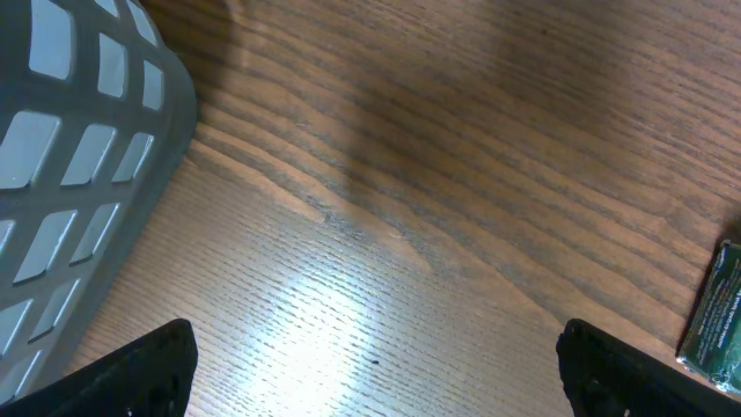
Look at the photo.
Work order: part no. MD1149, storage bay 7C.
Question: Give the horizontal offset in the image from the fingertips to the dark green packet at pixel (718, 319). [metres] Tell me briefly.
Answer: Roughly 0.160m to the right.

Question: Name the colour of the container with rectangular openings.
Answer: Grey

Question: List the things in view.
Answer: Slotted grey container, green item, wooden surface, black gripper fingers

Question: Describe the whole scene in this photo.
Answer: A wooden surface with visible grain fills most of the view, with a bright patch of reflected light near the bottom. Part of a container with rectangular openings is at the left, and a small green item with a dark edge is cut off at the right. Two black gripper fingertips reach in from the bottom.

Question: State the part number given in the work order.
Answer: The part number is MD1149.

